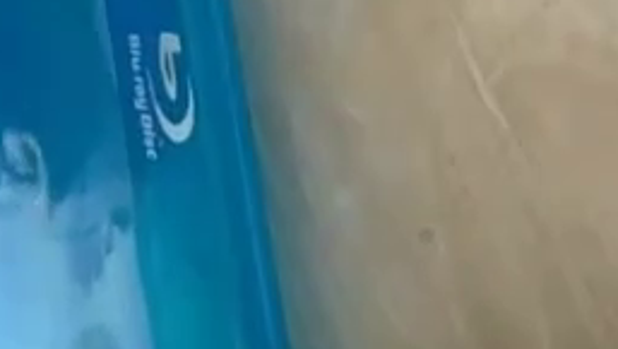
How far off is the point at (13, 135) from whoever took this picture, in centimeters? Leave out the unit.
15.6

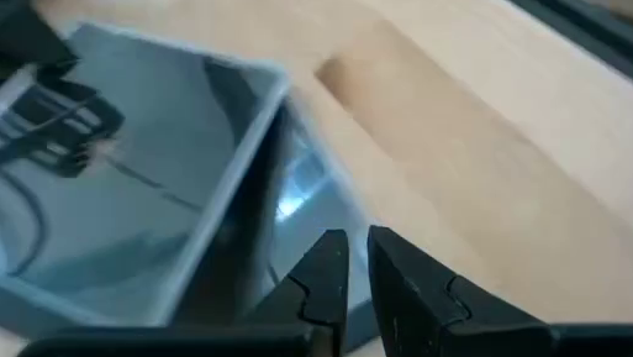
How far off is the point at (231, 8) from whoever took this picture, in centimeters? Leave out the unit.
24.7

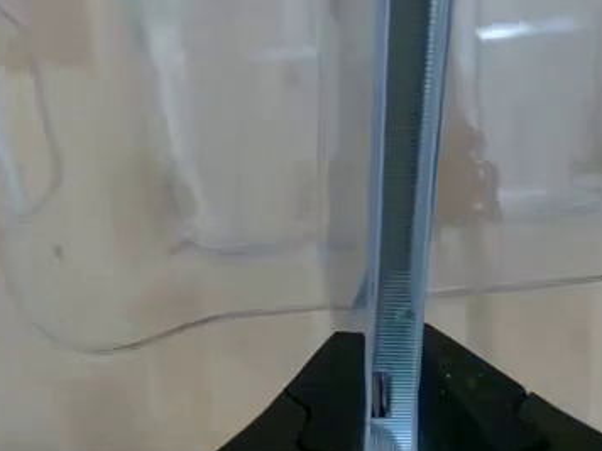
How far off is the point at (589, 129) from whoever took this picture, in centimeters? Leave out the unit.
24.4

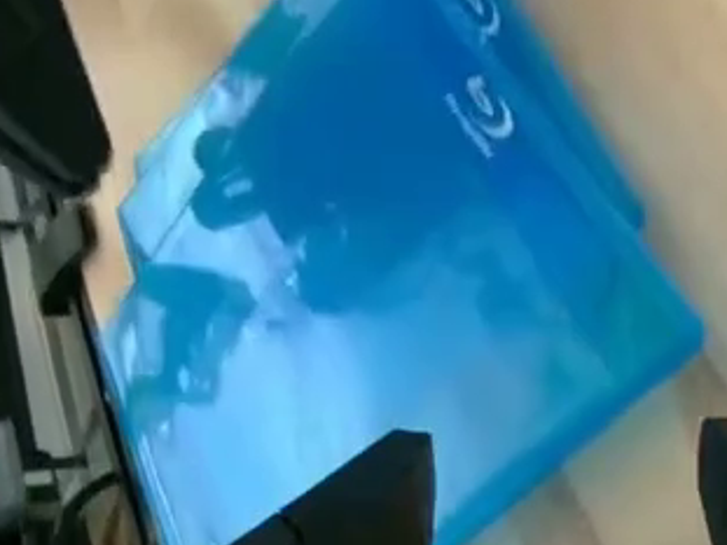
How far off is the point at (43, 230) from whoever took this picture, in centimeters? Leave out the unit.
40.3

